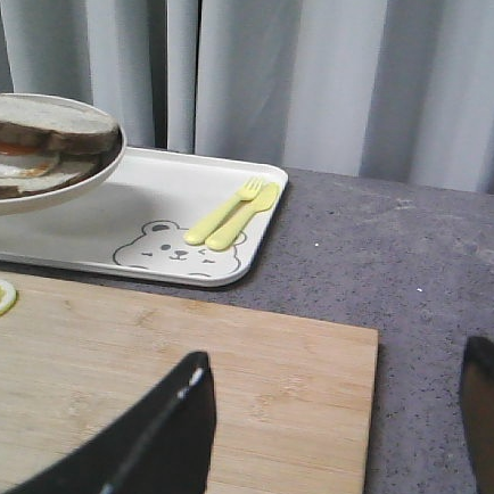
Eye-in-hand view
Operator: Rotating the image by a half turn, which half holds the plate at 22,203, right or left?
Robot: right
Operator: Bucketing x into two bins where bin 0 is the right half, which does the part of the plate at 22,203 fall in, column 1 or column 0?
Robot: column 1
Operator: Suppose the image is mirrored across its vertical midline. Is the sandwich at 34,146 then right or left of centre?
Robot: right
